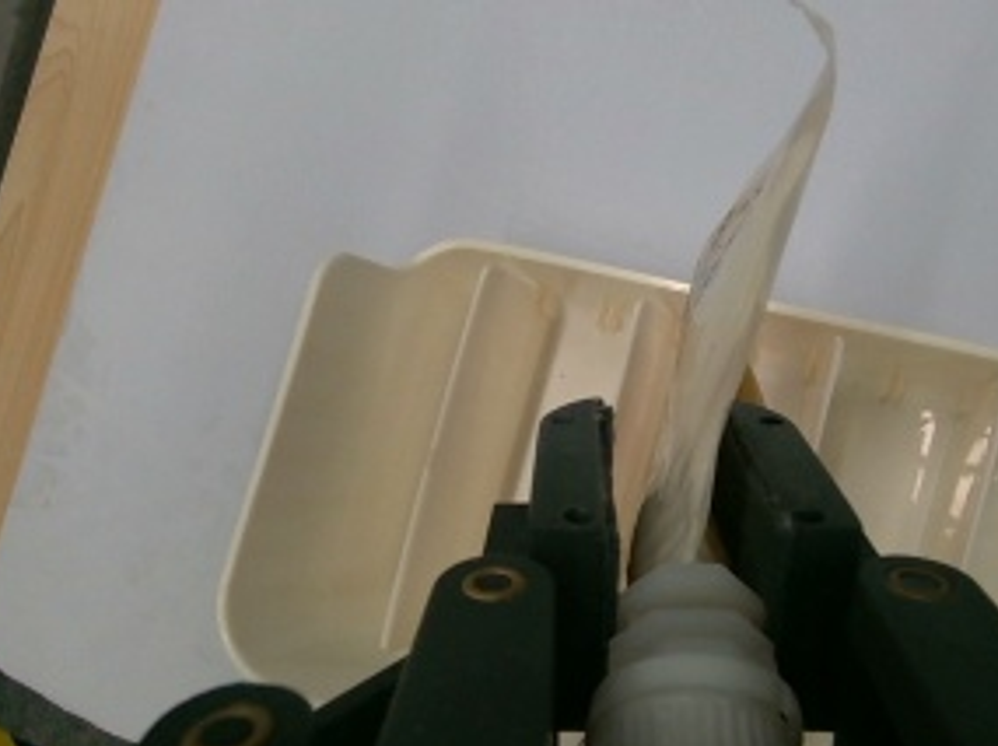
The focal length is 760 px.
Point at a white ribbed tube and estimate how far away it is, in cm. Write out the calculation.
Position in the image: (698, 723)
Endpoints: (593, 702), (793, 702)
Span in the image = 793 - 593 = 200 px
True span ~ 1.9 cm
Distance = focal length * true span / span in the image = 760 * 1.9 / 200 = 7.2 cm
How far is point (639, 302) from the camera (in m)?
0.245
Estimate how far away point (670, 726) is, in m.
0.067
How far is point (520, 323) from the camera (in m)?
0.261
